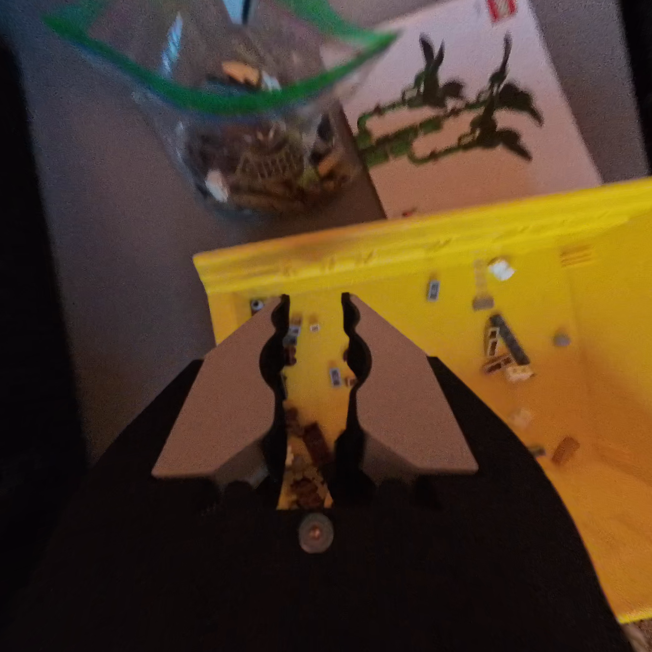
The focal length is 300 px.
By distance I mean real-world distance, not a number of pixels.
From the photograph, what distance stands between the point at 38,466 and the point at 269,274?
227 mm

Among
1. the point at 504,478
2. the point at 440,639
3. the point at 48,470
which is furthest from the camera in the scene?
the point at 48,470

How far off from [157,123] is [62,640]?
0.996ft

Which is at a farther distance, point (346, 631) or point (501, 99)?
point (501, 99)

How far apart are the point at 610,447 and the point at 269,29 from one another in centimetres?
36.5

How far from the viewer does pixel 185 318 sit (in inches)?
9.47

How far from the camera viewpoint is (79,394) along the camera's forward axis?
9.30 inches

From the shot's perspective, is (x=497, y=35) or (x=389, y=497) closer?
(x=389, y=497)

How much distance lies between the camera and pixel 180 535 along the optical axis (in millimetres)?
50

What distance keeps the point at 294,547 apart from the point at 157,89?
0.291 m

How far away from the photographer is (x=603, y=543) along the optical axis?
0.608ft

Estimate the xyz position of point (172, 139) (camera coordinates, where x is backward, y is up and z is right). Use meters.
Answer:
(-0.202, 0.128, -0.106)

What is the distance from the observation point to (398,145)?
24.8 cm

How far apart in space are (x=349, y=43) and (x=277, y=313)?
0.261 metres

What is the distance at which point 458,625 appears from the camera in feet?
0.136

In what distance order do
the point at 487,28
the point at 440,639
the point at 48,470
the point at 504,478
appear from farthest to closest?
the point at 487,28 → the point at 48,470 → the point at 504,478 → the point at 440,639

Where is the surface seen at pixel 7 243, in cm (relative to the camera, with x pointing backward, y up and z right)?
(-21.7, 6.1, -23.7)

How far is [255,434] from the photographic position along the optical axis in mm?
71

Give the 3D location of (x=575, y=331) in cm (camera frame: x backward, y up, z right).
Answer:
(-25.3, -0.4, 20.6)

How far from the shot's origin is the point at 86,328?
9.31 inches

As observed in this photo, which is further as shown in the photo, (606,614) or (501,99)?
(501,99)

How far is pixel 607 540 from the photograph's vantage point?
0.187 meters

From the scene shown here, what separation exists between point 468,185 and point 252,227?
181 mm
